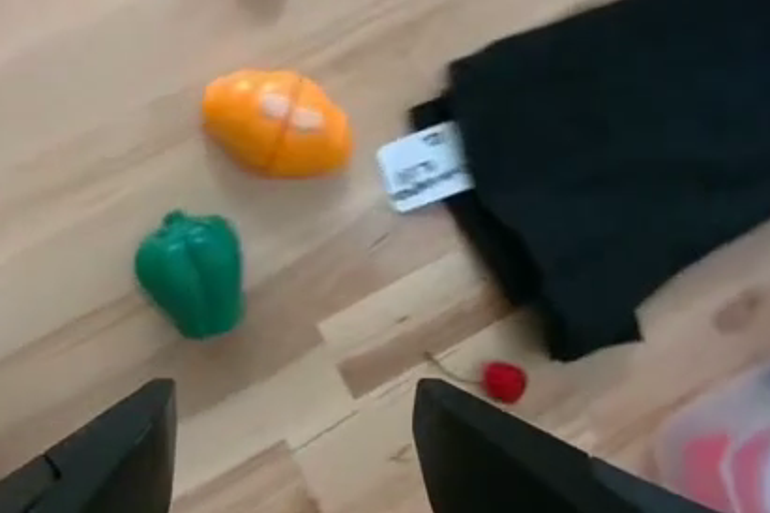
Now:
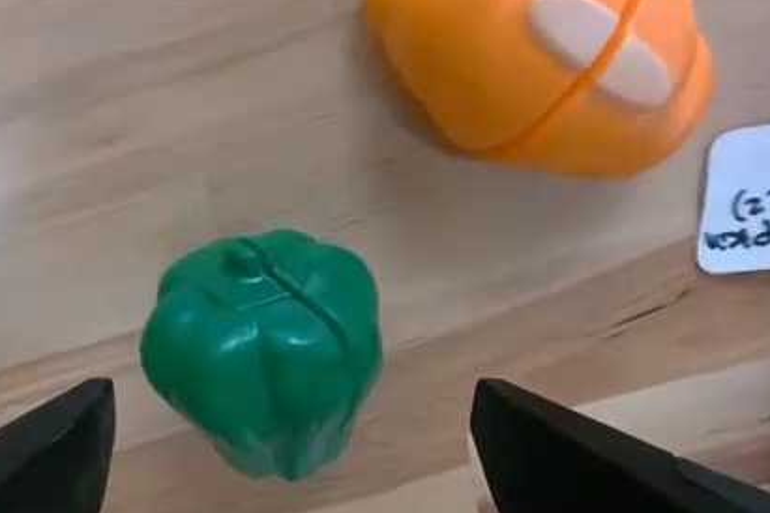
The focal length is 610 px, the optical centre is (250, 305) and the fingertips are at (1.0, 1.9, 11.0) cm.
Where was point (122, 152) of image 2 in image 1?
[113, 200]
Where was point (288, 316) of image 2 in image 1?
[196, 232]
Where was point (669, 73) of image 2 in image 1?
[319, 115]
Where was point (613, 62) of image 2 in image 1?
[294, 115]
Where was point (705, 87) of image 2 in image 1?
[342, 121]
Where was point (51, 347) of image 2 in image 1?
[97, 302]
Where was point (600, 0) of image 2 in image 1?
[281, 95]
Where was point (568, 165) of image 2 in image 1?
[299, 164]
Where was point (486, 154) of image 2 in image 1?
[267, 169]
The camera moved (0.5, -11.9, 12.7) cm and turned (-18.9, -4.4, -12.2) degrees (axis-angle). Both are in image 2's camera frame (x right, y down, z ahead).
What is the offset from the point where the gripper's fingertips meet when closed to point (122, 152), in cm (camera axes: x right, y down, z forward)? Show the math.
Same point in image 1: (113, 200)
Lens distortion: small
Corrected for the turn = (113, 200) rotated by (18.9, 4.4, 12.2) degrees = (198, -50)
Disparity in y = -50 − 152 = -202 px
Pixels from centre = -50 − 305 = -355 px
Depth = (focal length × move down − pixels from centre × move ahead) ÷ disparity = (610 × (-11.9) − (-355) × 12.7) ÷ (-202) = (-7259 − (-4508.5)) ÷ (-202) = -2750.5 ÷ (-202) = 13.6 cm
Right of the camera = (x − centre x) × depth ÷ focal length = (122 − 250) × 13.6 ÷ 610 = -2.9 cm
Down from the camera = (y − centre y) × depth ÷ focal length = (152 − 305) × 13.6 ÷ 610 = -3.4 cm
From the fingertips = (right, down, depth) − fingertips = (-2.9, -3.4, 13.6) − (1.0, 1.9, 11.0) = (-3.9, -5.3, 2.6) cm
Between the fingers? no
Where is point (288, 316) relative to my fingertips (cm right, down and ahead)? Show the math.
Same point in image 1: (196, 232)
Lens distortion: small
Corrected for the turn = (196, 232) rotated by (18.9, 4.4, 12.2) degrees = (281, 7)
Disparity in y = 7 − 316 = -309 px
Pixels from centre = 7 − 305 = -298 px
Depth = (focal length × move down − pixels from centre × move ahead) ÷ disparity = (610 × (-11.9) − (-298) × 12.7) ÷ (-309) = (-7259 − (-3784.6)) ÷ (-309) = -3474.4 ÷ (-309) = 11.2 cm
Right of the camera = (x − centre x) × depth ÷ focal length = (288 − 250) × 11.2 ÷ 610 = 0.7 cm
Down from the camera = (y − centre y) × depth ÷ focal length = (316 − 305) × 11.2 ÷ 610 = 0.2 cm
From the fingertips = (right, down, depth) − fingertips = (0.7, 0.2, 11.2) − (1.0, 1.9, 11.0) = (-0.3, -1.7, 0.2) cm
Between the fingers? maybe
